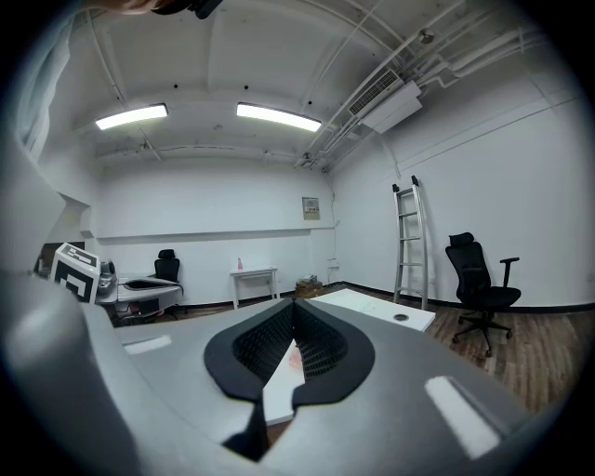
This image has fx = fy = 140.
what depth is the surface at (329, 165) at
Report lengths in feet. Just the number.
9.4
Distance of the surface at (329, 165) relative to the surface at (212, 268)? Report lengths in feet. Just the number.
10.0
How far off is the surface at (235, 181) from whoever took this picture? Report lengths in feet. Just the number.
7.5
What's the z-distance of the surface at (405, 145) from the camera? Report lengths in feet. Just the number.
5.0
depth from camera for the surface at (346, 257)
Report lengths in feet. Just the number.
8.9
The surface at (212, 268) — depth? Report lengths in feet. Just the number.
6.8
The surface at (272, 231) — depth? Report lengths in feet. Just the number.
8.3
